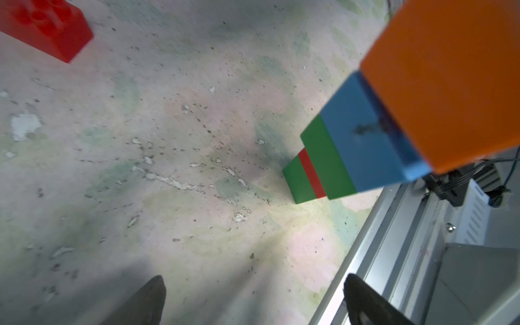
How far forward must the end effector still travel before its fingertips draw level with the green oblong brick at <295, 174>? -> approximately 6.6cm
Which way should I jog the tool to line it up with the green oblong brick at <295, 174>, left or right? -> right
What vertical offset, in the gripper frame, lies between the green oblong brick at <295, 174> and the gripper's approach axis? -> up by 2.3cm
